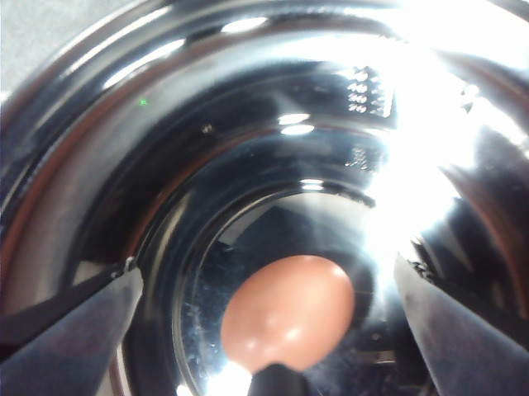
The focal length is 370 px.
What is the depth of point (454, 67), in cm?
11.6
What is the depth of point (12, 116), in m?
0.132
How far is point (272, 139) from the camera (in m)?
0.180
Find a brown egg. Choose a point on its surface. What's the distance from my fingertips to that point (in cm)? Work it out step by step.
Where the fingertips would meet: pixel (270, 268), depth ≈ 13.4 cm
Brown egg: pixel (288, 310), depth ≈ 13.5 cm
Forward = object depth - fingertip depth = 13.5 - 13.4 = 0.1 cm
Right of the fingertips ≈ 0.7 cm
Down from the fingertips ≈ 1.5 cm
Straight-line distance = sqrt(forward^2 + right^2 + down^2) = sqrt(0.1^2 + 0.7^2 + 1.5^2) = 1.7 cm
